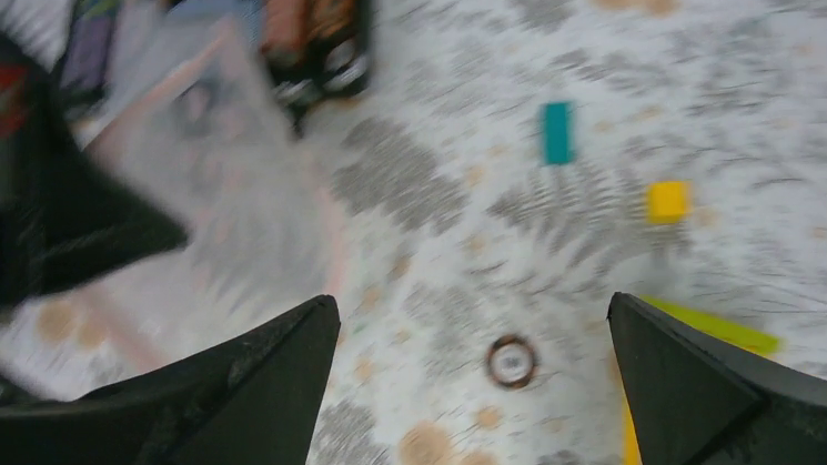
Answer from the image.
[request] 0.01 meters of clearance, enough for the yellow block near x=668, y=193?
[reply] No.
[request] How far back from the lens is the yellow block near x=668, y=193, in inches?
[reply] 13.6
